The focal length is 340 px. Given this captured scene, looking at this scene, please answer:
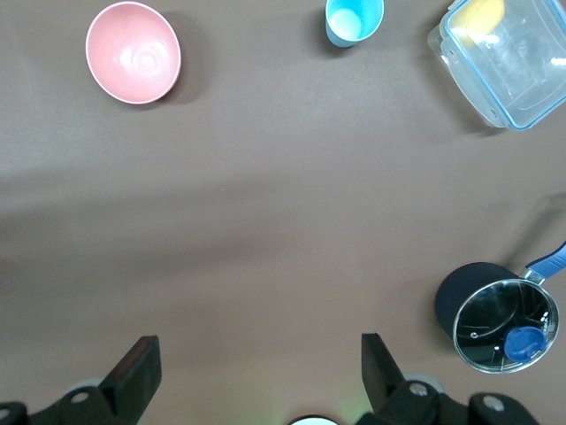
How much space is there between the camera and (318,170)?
0.568 meters

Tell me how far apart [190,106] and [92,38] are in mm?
158

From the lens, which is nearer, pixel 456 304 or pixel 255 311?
pixel 456 304

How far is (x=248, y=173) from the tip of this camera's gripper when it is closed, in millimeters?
428

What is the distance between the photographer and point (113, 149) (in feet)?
1.836

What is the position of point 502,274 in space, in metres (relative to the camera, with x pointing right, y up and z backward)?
(0.357, -0.100, -0.557)

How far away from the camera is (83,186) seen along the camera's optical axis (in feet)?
1.884

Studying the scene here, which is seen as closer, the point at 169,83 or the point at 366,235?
the point at 169,83

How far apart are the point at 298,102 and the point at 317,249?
0.814 feet

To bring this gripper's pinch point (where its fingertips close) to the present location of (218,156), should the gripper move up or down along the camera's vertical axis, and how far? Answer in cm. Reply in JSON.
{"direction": "up", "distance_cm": 15.4}

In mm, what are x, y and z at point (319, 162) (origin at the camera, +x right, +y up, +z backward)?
(57, 85, -565)

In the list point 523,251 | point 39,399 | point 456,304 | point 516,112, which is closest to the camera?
point 516,112

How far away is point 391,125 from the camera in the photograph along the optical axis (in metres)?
0.551

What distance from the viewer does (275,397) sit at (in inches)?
26.54

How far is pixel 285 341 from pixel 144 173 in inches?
15.48

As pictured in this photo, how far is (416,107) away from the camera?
1.789ft

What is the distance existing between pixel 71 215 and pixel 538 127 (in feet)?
2.610

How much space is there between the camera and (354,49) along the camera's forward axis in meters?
0.525

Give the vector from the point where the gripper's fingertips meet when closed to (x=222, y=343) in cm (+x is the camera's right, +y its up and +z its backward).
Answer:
(-10.8, -18.6, -48.1)

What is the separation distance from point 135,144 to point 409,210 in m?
0.471

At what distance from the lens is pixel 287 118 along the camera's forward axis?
549 millimetres

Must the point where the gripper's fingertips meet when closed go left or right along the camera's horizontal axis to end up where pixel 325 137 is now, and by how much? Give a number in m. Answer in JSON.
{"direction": "right", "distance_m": 0.077}

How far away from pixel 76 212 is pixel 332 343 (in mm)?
517

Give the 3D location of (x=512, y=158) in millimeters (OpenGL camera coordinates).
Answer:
(378, 93, -564)

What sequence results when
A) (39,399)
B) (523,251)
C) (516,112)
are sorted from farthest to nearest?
1. (39,399)
2. (523,251)
3. (516,112)

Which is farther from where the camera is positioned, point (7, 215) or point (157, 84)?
point (7, 215)

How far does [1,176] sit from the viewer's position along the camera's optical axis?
570 millimetres
